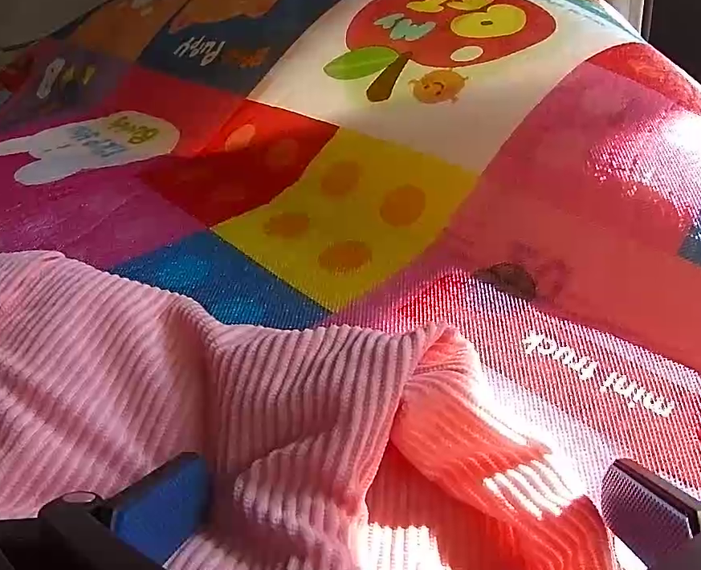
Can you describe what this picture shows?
A pink ribbed piece of fabric lies rumpled in front of a gripper, on a colourful patchwork-print covering with cartoon pictures and words, in bright sunlight.
How far apart, point to point, are the point located at (22,374) and the colourful cartoon quilt located at (400,165) (m)? Number only.
0.209
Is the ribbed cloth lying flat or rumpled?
Rumpled
hey which is further back, the spot at (525,472) or the spot at (584,445)
spot at (584,445)
The colourful cartoon quilt located at (400,165) is how far from the camera (m)? Number only.
0.296
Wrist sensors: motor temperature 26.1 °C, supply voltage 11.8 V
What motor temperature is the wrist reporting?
The motor temperature is 26.1 °C.
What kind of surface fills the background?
A colourful cartoon-print fabric or mat
camera to the spot at (173,269) longer than camera to the point located at (22,374)?
Yes
